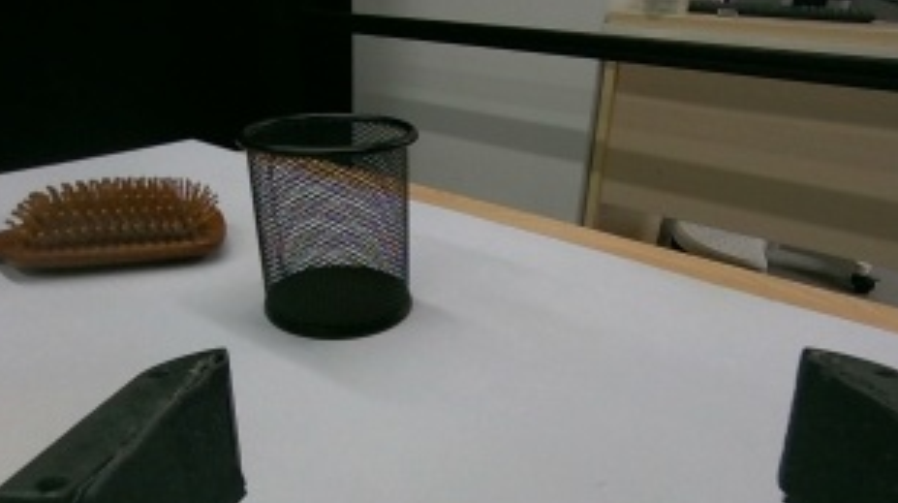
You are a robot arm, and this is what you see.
- Compared to 4 centimeters, is the cup wider?
- Yes.
- how long the cup is?
- 12.7 centimeters.
